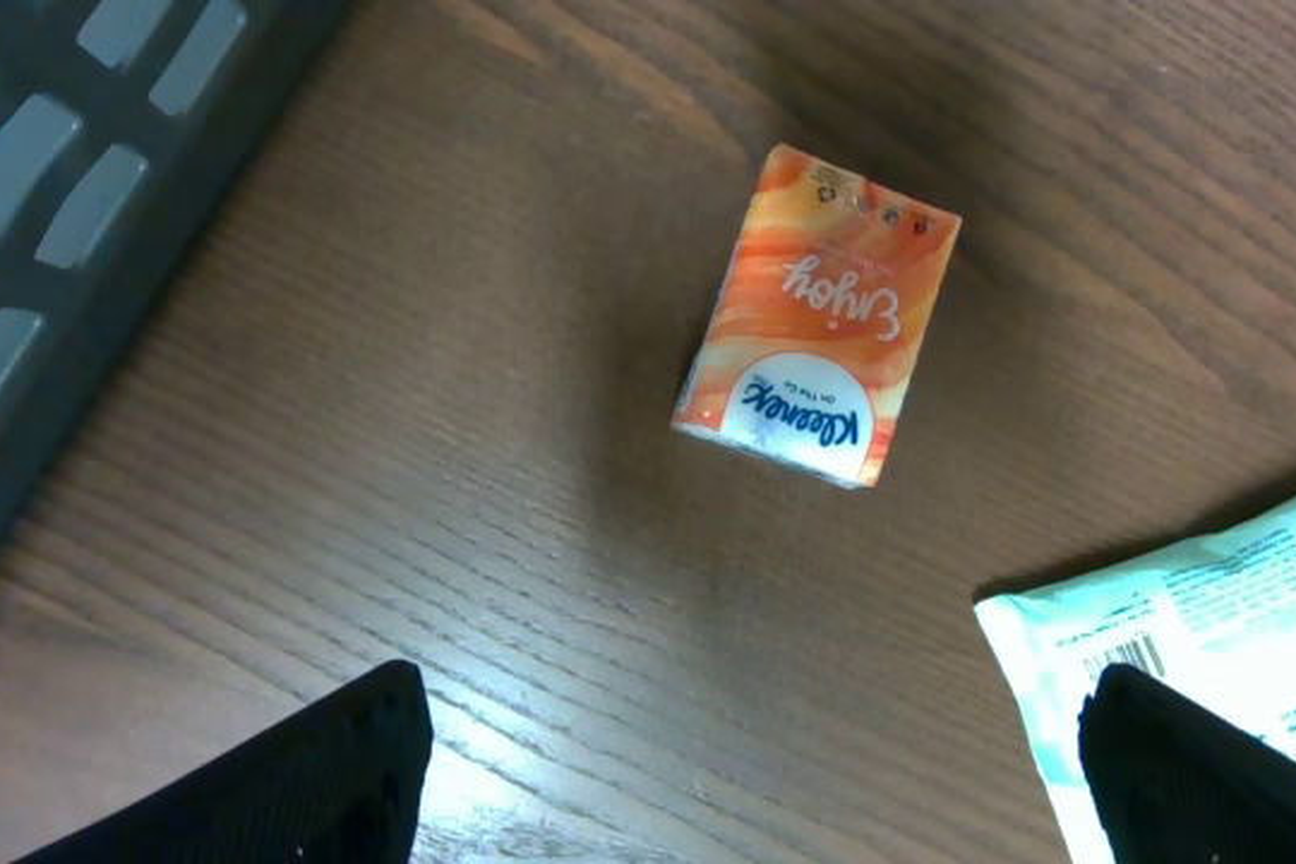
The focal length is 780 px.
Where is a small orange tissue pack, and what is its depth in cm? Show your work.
Position in the image: (831, 284)
Edges: (773, 456), (866, 181)
Size in pixels = √((866 - 773)² + (456 - 181)²) = 290 px
Real size ≈ 7.3 cm
Distance = focal length · real size / size in pixels = 780 · 7.3 / 290 = 19.6 cm
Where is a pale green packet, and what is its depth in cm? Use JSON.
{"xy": [1275, 613], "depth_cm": 20.9}
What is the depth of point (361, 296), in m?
0.205
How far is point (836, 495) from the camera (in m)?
0.219
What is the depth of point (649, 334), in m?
0.214
